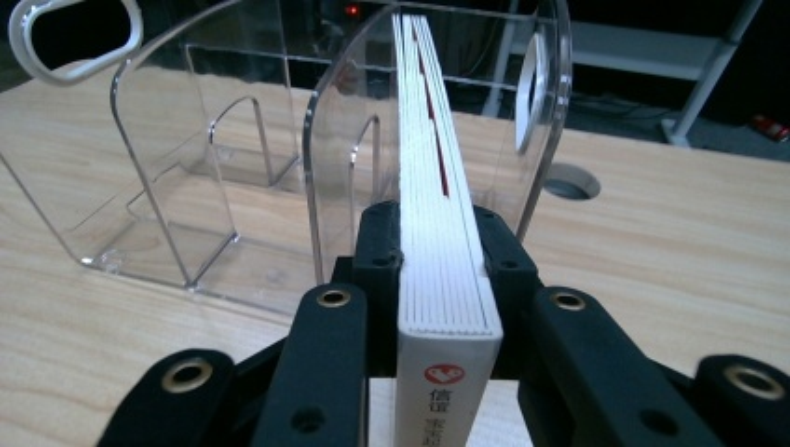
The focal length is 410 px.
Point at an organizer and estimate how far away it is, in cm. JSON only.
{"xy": [185, 200], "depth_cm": 20.5}
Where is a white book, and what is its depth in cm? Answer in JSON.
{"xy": [448, 317], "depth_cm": 7.2}
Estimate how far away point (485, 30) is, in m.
0.225
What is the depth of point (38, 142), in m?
0.200
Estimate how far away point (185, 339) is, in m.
0.208
